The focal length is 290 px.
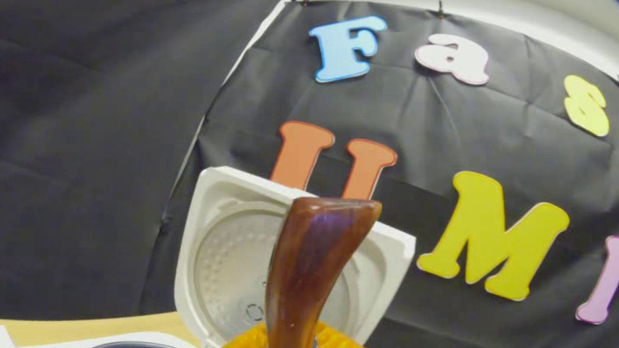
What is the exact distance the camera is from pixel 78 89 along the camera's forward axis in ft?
2.066

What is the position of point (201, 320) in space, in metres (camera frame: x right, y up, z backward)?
(-0.118, -0.180, -0.252)

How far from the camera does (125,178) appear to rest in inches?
28.52

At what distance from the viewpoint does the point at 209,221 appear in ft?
0.844

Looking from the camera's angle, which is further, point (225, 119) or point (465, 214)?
point (225, 119)

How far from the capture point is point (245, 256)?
25.2 centimetres

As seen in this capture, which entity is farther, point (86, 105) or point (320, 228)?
point (86, 105)

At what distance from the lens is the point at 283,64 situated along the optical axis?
0.891 meters

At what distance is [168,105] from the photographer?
0.778 meters

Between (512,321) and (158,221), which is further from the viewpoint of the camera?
(158,221)

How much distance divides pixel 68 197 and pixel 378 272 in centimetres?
97.5

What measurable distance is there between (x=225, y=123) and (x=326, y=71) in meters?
0.368

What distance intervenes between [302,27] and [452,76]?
57.8cm

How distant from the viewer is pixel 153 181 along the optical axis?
76.7 centimetres

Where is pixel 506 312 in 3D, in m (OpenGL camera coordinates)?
(0.509, -0.362, -0.492)

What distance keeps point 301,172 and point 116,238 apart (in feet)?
2.054

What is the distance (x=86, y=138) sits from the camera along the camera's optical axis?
700 mm

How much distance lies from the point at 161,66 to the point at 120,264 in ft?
2.442

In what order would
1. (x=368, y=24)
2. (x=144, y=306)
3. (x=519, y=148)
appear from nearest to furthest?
(x=519, y=148) < (x=144, y=306) < (x=368, y=24)

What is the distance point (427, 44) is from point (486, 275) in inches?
31.49

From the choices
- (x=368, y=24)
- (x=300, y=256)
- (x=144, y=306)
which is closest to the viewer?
(x=300, y=256)

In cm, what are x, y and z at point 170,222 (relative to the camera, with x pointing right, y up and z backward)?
(-42.2, -15.9, -76.6)

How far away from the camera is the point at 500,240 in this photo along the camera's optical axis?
1.839 ft
